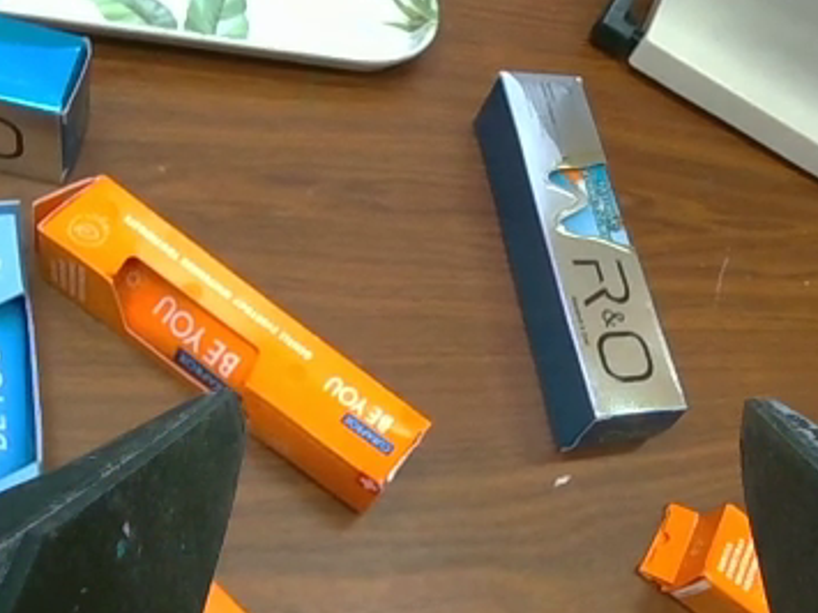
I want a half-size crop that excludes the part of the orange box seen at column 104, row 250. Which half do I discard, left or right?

left

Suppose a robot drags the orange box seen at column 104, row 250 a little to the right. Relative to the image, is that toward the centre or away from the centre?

toward the centre

